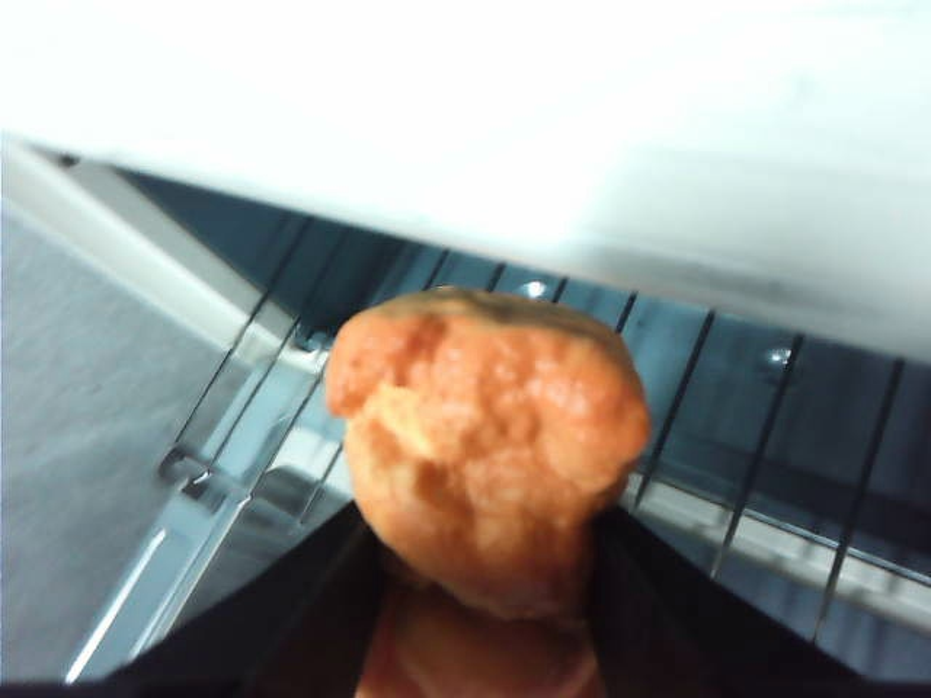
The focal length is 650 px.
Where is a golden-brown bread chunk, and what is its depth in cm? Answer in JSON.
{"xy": [492, 406], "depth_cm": 8.9}
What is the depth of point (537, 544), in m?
0.090
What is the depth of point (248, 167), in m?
0.086
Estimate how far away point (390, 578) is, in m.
0.102
